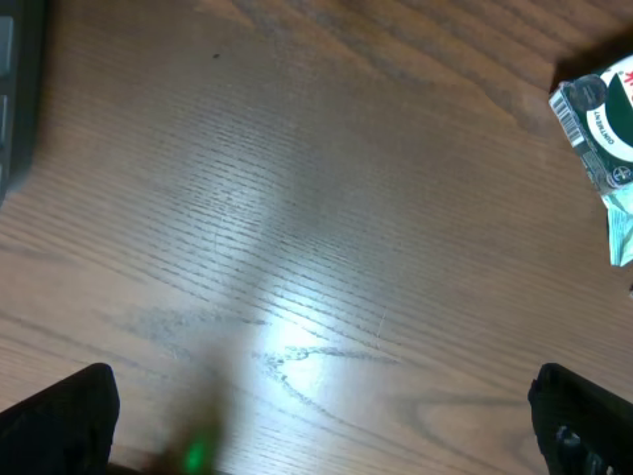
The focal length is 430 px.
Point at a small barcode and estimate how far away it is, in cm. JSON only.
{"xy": [567, 118], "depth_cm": 23.0}
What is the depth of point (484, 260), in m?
0.283
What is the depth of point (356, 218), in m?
0.273
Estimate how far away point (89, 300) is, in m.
0.302
